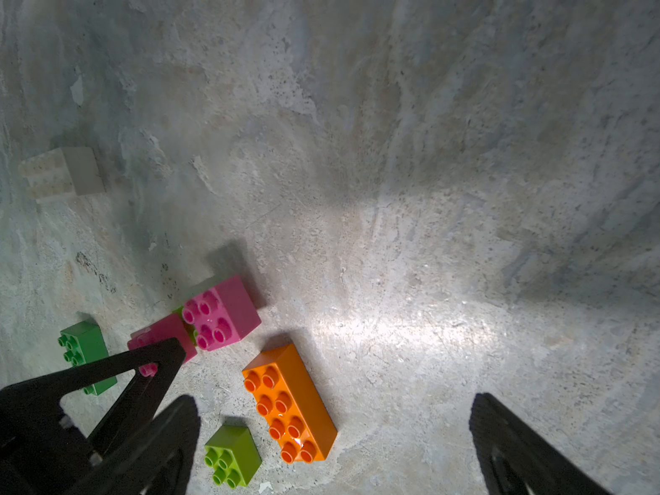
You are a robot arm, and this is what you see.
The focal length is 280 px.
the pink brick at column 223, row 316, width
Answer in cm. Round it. 4 centimeters
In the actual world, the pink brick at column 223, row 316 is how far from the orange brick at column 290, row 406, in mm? 64 millimeters
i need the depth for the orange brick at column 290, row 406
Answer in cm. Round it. 17 centimeters
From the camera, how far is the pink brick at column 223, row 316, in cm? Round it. 16 centimeters
